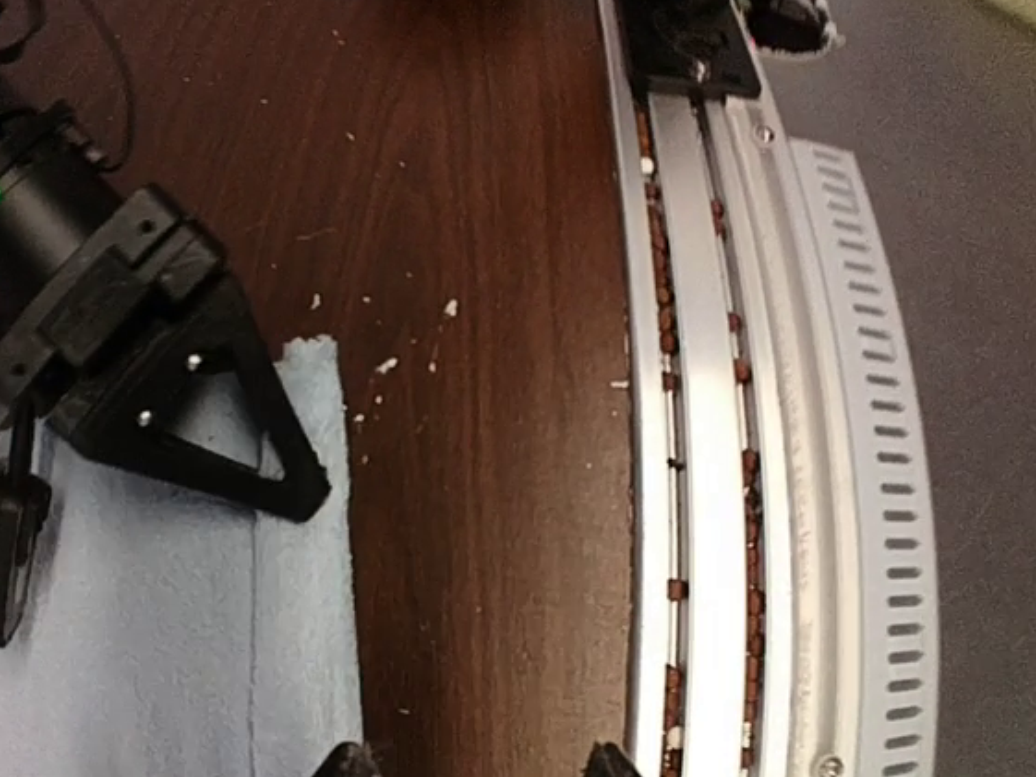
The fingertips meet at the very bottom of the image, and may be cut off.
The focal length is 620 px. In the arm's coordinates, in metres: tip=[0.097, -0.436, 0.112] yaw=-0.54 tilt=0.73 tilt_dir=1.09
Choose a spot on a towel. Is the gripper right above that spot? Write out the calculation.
Towel: pixel (170, 691)
Spot straight below the gripper: (491, 709)
Error right in the picture ~ -0.108 m
Error up in the picture ~ -0.001 m
Picture right, in the arm's axes = (cos(yaw), sin(yaw)) = (cos(-0.54), sin(-0.54)) = (0.858, -0.514)
Picture up, in the arm's axes = (-sin(yaw), cos(yaw)) = (0.514, 0.858)
Move = error right * picture right + error up * picture up = -0.108 * (0.858, -0.514) + (-0.001) * (0.514, 0.858) = (-0.093, 0.055) m
Target = tip + move = (0.097, -0.436) + (-0.093, 0.055) = (0.004, -0.381) m
Distance to move = sqrt((-0.093)**2 + 0.055**2) = 0.108 m
Lined up (within 0.02 m)? 0.108 >= 0.02, so no
